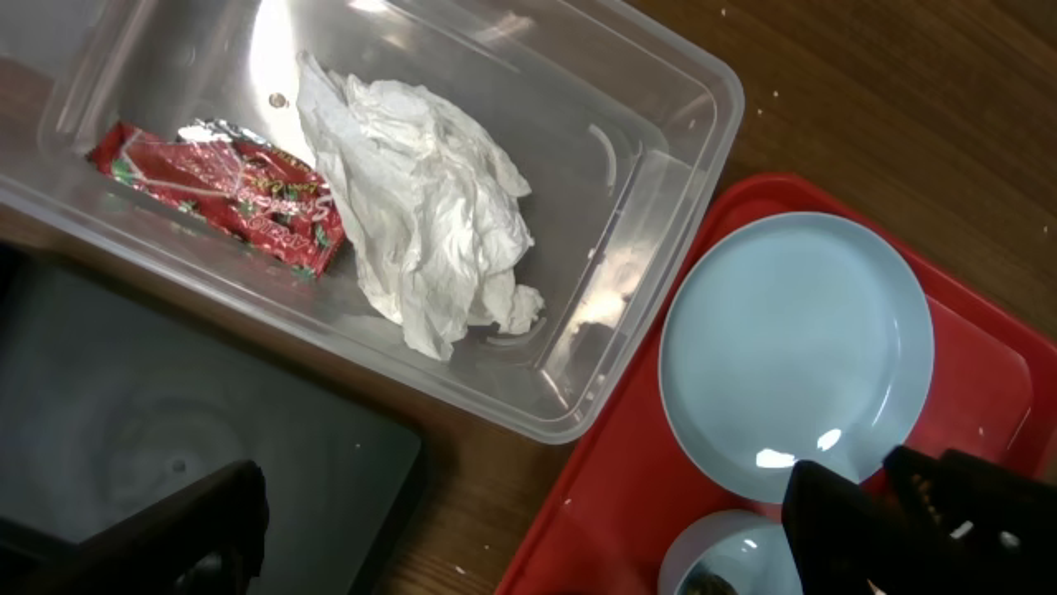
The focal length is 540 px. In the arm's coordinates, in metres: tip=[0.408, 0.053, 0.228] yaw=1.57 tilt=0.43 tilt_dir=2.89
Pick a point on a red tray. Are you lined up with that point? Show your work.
Red tray: at (633, 493)
Going straight down, the gripper lands at: (485, 337)
Offset right in the image ~ 0.097 m
Offset up in the image ~ -0.104 m
Image right, in the arm's axes = (cos(yaw), sin(yaw)) = (cos(1.57), sin(1.57)) = (0.001, 1.000)
Image up, in the arm's axes = (-sin(yaw), cos(yaw)) = (-1.000, 0.001)
Move = offset right * image right + offset up * image up = 0.097 * (0.001, 1.000) + (-0.104) * (-1.000, 0.001) = (0.104, 0.097) m
Target = tip + move = (0.408, 0.053) + (0.104, 0.097) = (0.512, 0.150) m
Length of the move = sqrt(0.104**2 + 0.097**2) = 0.142 m
Lined up (within 0.02 m)? 0.142 >= 0.02, so no
